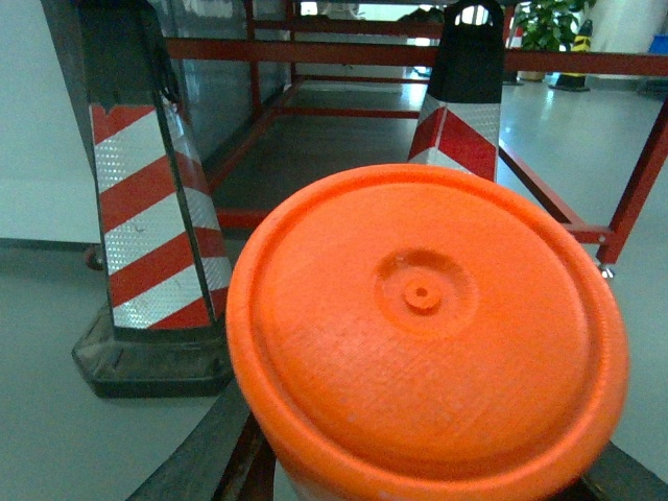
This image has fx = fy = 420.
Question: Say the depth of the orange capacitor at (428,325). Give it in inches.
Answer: roughly 2.4 in

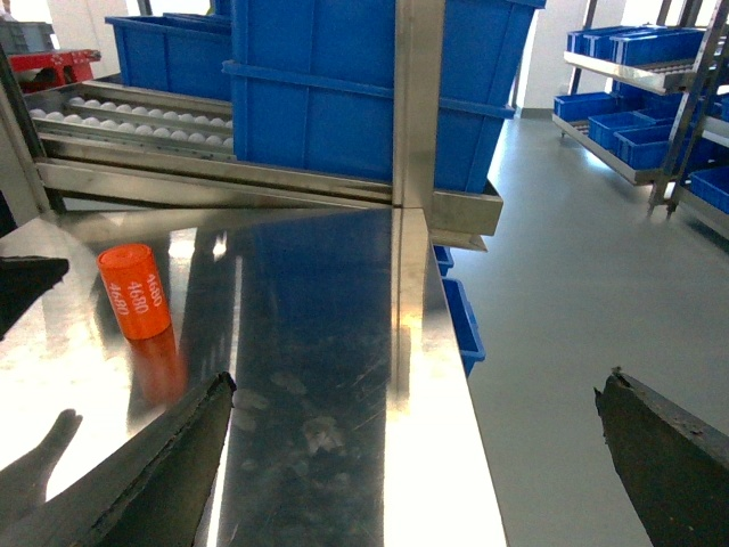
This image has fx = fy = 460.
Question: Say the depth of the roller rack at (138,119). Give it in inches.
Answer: roughly 40.5 in

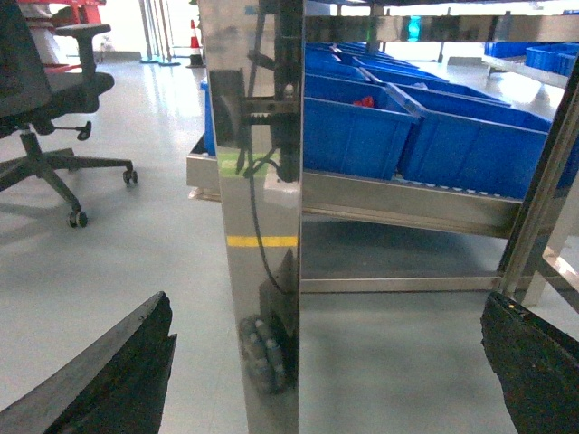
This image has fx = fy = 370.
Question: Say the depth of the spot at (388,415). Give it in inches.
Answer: roughly 27.2 in

